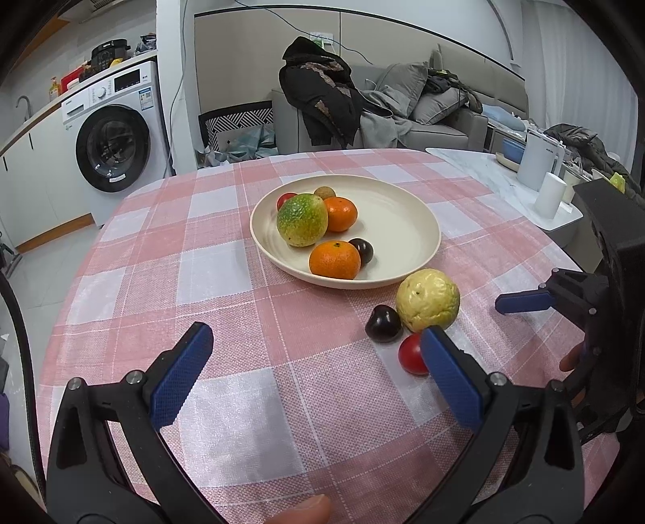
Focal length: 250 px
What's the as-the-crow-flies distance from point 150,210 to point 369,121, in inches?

42.3 in.

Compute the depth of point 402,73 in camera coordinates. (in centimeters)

116.7 cm.

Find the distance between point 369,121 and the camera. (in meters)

1.068 m.

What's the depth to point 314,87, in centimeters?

88.0 cm.

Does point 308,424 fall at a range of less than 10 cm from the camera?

No.

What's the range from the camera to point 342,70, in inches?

39.2 in.

